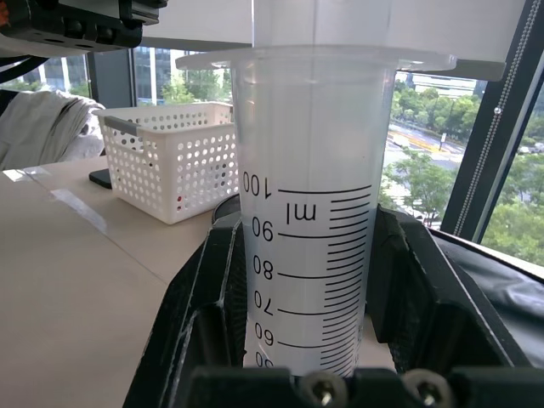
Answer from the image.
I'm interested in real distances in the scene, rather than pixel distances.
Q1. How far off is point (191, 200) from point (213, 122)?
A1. Measured point to point, point (213, 122) and point (191, 200) are 213 millimeters apart.

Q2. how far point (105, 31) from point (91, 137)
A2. The actual distance between point (105, 31) and point (91, 137) is close to 891 millimeters.

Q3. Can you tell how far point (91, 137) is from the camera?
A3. The distance between the lens and point (91, 137) is 901 millimeters.

